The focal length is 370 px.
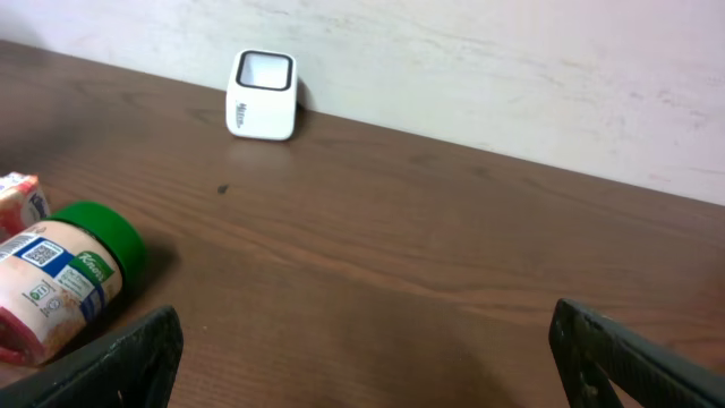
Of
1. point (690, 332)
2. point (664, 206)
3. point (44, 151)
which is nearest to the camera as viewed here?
point (690, 332)

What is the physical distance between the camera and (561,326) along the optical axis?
0.297ft

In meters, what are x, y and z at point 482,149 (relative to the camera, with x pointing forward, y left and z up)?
(0.580, -0.194, 0.084)

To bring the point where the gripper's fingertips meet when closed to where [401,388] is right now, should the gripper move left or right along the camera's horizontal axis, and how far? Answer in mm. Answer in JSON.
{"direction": "right", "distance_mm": 28}

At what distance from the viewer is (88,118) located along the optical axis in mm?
468

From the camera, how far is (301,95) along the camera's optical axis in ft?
1.946

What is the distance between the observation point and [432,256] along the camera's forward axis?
353 millimetres

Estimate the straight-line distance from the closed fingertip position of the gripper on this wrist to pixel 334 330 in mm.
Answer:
185

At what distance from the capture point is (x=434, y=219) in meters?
0.405

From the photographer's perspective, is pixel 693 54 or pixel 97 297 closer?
pixel 97 297

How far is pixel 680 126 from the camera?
1.655 ft

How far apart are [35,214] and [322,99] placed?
404 millimetres

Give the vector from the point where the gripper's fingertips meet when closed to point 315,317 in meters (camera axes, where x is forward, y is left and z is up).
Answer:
(0.182, 0.033, -0.052)

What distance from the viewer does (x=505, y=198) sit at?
0.465m

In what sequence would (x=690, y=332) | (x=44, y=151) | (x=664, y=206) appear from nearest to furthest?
(x=690, y=332)
(x=44, y=151)
(x=664, y=206)

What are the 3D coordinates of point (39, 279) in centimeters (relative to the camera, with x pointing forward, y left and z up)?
(19.5, 17.2, -4.1)

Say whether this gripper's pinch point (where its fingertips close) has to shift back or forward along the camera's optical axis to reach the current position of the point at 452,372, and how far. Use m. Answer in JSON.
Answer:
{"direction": "forward", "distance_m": 0.162}

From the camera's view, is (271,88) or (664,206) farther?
(664,206)

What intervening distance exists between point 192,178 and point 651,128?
61.1 cm

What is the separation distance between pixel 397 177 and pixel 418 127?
151 mm

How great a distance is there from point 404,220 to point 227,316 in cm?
20.4

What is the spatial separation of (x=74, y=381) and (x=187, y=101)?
1.867 feet

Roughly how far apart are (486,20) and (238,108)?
345mm

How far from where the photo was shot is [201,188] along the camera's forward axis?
385 mm

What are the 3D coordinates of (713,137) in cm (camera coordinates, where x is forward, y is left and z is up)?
(50.4, -49.0, 9.0)

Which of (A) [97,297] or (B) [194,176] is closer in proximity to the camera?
(A) [97,297]

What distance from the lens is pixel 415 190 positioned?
0.447 m
